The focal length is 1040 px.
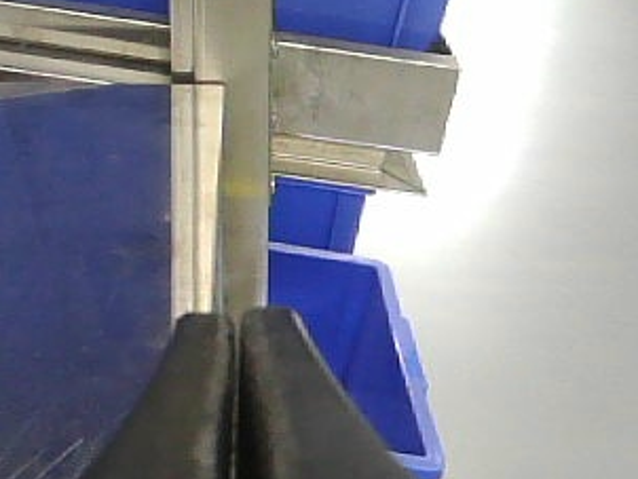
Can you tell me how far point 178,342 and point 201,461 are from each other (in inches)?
0.84

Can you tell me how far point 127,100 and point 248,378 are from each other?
53.6 centimetres

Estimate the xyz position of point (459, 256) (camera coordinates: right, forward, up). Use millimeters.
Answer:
(276, 2113, -31)

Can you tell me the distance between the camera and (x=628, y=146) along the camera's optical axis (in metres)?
2.584

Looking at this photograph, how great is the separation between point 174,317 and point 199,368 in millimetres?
322

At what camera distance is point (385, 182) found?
80.0 cm

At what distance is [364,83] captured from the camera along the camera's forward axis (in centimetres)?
72.4

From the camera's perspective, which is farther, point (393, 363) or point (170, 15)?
point (393, 363)

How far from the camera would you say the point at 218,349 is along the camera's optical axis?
0.106 meters

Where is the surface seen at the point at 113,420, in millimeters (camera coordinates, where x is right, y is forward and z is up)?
(-70, 362, -62)

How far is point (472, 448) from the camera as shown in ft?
5.352

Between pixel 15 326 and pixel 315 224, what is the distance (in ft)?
3.121

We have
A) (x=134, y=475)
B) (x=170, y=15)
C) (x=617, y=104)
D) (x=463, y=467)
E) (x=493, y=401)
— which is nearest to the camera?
(x=134, y=475)

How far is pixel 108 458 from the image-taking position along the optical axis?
8.7 centimetres

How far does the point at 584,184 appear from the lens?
94.54 inches

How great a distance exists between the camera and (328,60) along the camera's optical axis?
71.4 cm

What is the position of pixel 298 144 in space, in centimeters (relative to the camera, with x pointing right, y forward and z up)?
(-1.4, 76.8, 7.0)

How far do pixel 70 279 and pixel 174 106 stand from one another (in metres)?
0.199

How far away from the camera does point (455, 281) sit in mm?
2029

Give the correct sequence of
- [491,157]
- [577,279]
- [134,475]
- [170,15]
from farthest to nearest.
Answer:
[491,157] → [577,279] → [170,15] → [134,475]

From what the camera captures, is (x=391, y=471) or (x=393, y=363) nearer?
(x=391, y=471)

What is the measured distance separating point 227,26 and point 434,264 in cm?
147.4

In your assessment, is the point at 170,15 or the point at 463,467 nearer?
the point at 170,15
